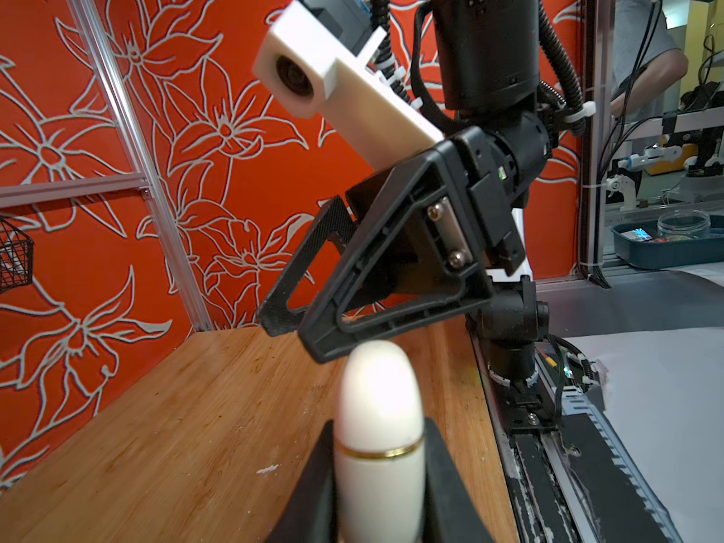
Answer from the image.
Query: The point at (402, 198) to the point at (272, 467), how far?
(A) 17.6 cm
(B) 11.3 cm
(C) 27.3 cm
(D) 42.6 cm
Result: (D)
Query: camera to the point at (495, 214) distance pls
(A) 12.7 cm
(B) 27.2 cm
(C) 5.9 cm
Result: (A)
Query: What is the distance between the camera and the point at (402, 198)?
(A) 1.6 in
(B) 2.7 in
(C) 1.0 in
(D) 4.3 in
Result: (D)
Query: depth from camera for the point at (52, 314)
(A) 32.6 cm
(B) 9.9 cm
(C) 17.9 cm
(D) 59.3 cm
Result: (D)
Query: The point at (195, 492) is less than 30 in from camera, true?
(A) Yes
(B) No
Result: (A)
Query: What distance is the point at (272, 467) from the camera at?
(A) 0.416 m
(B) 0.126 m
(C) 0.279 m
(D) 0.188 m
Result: (A)
